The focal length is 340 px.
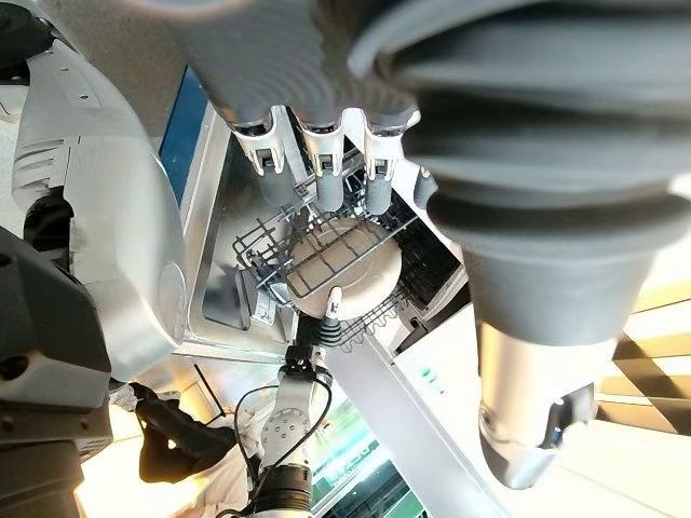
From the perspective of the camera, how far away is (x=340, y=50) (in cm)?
6.6

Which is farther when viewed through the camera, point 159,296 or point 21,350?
point 159,296

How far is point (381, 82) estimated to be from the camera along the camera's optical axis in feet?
0.214

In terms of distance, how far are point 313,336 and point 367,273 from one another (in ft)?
0.407

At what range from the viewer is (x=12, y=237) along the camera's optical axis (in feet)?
0.394

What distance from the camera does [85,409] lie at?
0.125 meters

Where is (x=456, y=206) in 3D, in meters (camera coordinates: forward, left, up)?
(0.066, -0.020, 0.014)

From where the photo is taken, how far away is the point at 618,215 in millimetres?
55

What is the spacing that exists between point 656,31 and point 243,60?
70mm

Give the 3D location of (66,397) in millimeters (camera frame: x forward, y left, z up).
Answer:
(116, 99, -41)

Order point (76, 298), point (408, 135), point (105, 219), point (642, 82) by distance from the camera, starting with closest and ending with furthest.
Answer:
point (642, 82) < point (408, 135) < point (76, 298) < point (105, 219)

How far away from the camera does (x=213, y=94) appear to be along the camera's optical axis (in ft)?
0.281

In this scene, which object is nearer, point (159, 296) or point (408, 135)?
point (408, 135)

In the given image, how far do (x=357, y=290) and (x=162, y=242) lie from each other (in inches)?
12.43

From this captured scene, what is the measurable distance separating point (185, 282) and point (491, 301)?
227 mm

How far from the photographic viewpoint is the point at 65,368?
11.3 centimetres

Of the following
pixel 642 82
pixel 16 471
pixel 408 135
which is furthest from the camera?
pixel 16 471

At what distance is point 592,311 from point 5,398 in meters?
0.154

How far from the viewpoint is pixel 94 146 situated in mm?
220

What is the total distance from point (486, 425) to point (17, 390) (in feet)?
0.464

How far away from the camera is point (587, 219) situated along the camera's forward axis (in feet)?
0.181

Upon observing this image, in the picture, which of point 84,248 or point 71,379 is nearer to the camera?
point 71,379

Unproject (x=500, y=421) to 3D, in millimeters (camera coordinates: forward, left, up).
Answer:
(96, -42, -41)
